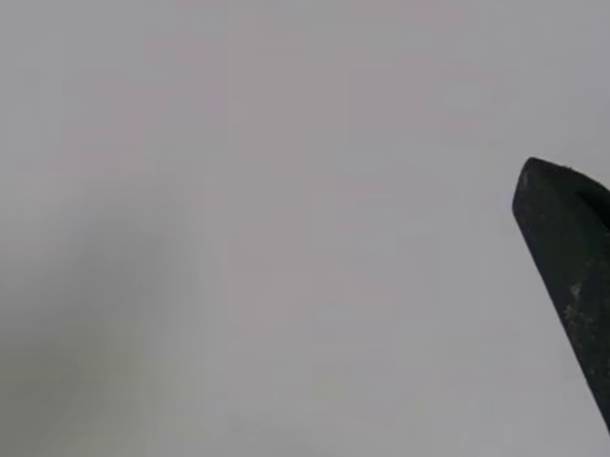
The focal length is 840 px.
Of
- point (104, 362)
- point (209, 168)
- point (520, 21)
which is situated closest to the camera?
point (104, 362)

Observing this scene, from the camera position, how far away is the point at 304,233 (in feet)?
0.954

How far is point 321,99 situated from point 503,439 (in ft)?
0.417

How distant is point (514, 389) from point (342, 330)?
0.182ft

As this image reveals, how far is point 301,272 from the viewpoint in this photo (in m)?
0.287

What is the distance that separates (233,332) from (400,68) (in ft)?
0.369

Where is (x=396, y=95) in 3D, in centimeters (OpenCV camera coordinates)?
(3.1, -4.7, 30.8)

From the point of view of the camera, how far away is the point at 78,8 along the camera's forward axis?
0.312 meters

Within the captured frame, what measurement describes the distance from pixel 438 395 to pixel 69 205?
0.453 ft

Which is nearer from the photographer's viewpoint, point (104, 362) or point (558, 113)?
point (104, 362)

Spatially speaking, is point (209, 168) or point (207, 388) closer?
point (207, 388)

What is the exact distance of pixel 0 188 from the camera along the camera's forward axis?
11.37 inches

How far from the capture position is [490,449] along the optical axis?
27.4 centimetres

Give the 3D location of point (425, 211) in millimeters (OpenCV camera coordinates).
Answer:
(39, -6, 296)

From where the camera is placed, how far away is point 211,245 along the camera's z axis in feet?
0.944

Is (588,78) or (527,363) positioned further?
(588,78)

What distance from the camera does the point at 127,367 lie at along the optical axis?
0.898 ft

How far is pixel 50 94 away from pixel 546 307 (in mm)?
186

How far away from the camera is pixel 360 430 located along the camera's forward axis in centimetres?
27.3

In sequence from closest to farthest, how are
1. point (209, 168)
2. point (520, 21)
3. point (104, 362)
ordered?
1. point (104, 362)
2. point (209, 168)
3. point (520, 21)

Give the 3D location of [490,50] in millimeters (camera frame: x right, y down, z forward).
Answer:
(64, -64, 315)

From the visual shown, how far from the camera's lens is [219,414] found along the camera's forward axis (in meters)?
0.271
